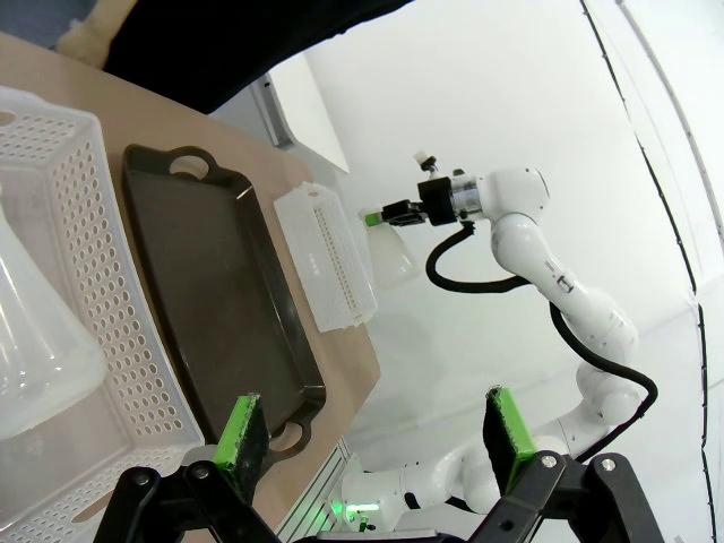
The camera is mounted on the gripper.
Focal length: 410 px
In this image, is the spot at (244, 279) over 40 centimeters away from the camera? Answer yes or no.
Yes

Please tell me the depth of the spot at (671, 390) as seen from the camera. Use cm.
I'd estimate 143.4 centimeters.

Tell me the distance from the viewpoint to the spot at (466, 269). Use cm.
161.3 centimeters or so.

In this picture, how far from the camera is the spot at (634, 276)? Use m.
Looks like 1.428 meters.

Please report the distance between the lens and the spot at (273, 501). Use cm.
It's 43.6 centimeters away.

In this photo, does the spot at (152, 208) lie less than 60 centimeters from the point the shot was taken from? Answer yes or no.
Yes

